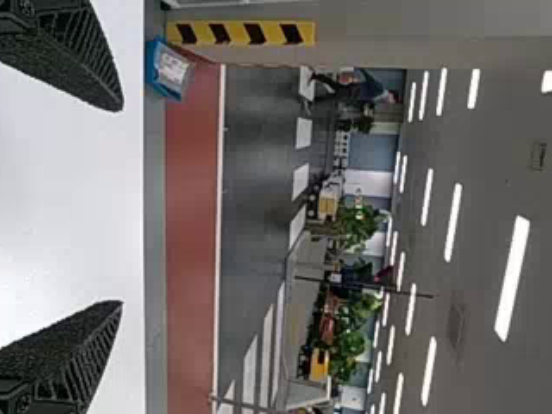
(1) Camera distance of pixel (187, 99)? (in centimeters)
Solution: 243.0 centimeters
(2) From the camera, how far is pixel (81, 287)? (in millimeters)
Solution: 386 millimeters
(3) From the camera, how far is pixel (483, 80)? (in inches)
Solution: 208.1 inches
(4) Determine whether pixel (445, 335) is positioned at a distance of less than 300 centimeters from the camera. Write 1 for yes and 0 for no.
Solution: 0
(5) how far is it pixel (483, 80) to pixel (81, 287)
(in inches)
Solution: 240.9 inches
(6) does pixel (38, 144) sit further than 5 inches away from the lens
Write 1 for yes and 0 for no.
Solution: 1
